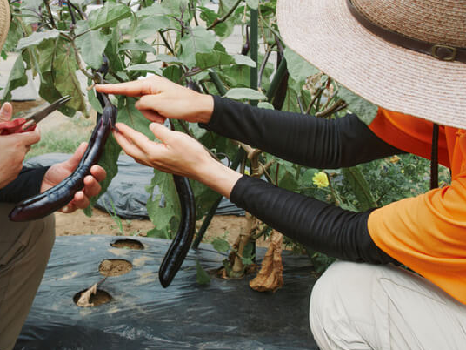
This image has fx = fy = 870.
### Depth to the pruning shears, please. Use a full sentence.
From where the picture was taken, the pruning shears is about 123.6 cm away.

### Depth to the dark purple eggplant near 81,169, please. Use a full sentence.
From where the picture was taken, the dark purple eggplant near 81,169 is about 126.2 cm away.

### Depth to the surface at 429,212, please. Use a full sentence.
From where the picture was taken, the surface at 429,212 is about 98.6 cm away.

### Depth to the black sleeve near 300,134, please. Use a full sentence.
From where the picture was taken, the black sleeve near 300,134 is about 127.1 cm away.

### Depth to the surface at 431,333, please. Use a full sentence.
From where the picture was taken, the surface at 431,333 is about 103.3 cm away.

### Depth to the wide-brim straw hat near 456,10, please. Use a full sentence.
From where the picture was taken, the wide-brim straw hat near 456,10 is about 89.3 cm away.

